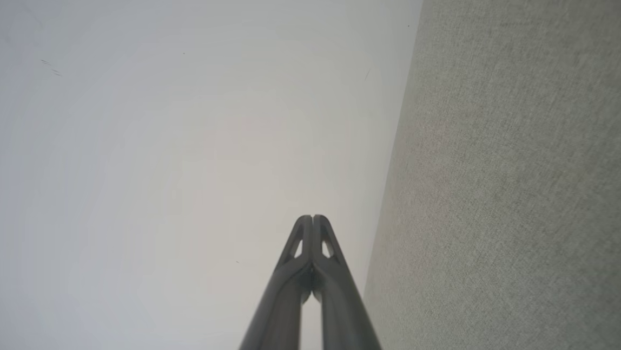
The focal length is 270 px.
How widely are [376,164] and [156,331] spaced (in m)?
0.822

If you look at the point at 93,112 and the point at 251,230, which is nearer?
the point at 93,112

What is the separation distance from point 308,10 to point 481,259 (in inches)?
18.36

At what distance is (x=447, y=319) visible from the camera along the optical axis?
22.6 cm

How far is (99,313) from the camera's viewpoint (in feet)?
2.411

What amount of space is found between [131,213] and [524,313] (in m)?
0.709

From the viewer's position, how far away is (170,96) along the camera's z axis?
1.659 feet

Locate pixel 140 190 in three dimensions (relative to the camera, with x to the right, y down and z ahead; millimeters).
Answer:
(-378, 36, 590)

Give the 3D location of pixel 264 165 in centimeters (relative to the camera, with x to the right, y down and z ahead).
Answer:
(-10.1, -2.0, 58.4)

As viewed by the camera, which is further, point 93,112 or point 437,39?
point 93,112

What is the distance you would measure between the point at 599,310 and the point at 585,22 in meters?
0.130

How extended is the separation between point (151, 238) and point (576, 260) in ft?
2.441

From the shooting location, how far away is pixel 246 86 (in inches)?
20.25

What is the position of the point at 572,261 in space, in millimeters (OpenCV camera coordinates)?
(125, 41, 123)

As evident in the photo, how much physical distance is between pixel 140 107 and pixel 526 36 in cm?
57.8

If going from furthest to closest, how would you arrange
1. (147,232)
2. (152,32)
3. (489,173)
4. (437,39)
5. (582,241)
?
(147,232), (152,32), (437,39), (489,173), (582,241)

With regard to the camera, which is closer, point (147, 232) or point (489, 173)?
point (489, 173)

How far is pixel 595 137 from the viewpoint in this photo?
11.4 centimetres

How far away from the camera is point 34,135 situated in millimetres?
512

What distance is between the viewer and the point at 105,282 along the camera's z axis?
69.7cm

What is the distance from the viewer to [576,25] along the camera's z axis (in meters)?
0.121

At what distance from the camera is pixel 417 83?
0.308 m

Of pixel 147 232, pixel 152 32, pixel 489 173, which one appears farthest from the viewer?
pixel 147 232
